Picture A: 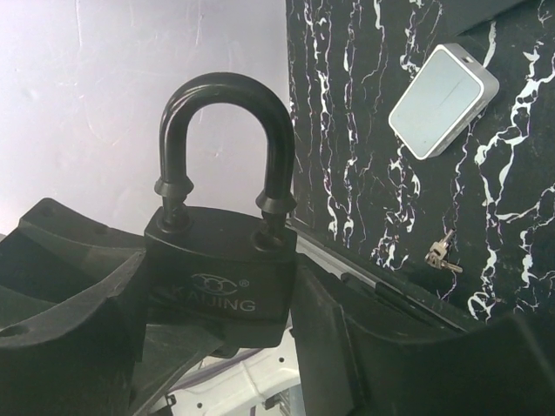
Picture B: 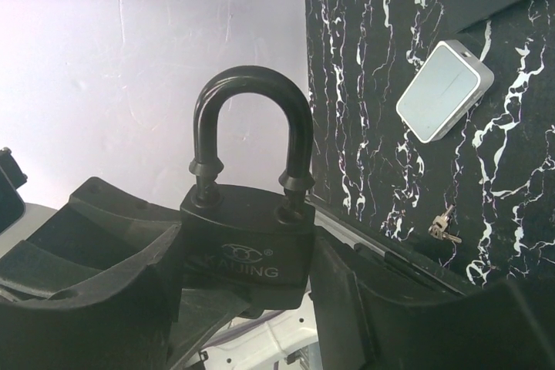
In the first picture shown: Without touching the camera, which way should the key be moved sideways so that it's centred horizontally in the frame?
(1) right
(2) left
2

